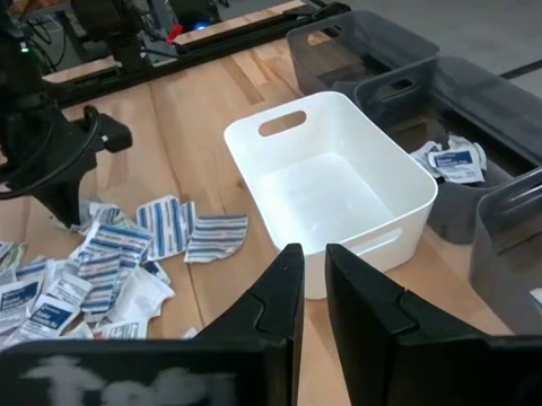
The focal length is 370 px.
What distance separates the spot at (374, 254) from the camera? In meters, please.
It's roughly 0.29 meters from the lens.
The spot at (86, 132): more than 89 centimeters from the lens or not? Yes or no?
No.
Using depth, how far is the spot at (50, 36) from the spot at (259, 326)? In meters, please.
About 3.56 meters.
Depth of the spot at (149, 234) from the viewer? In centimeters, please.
About 40 centimeters.
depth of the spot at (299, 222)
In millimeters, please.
384 millimeters.
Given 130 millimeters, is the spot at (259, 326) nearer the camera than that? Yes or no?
Yes.
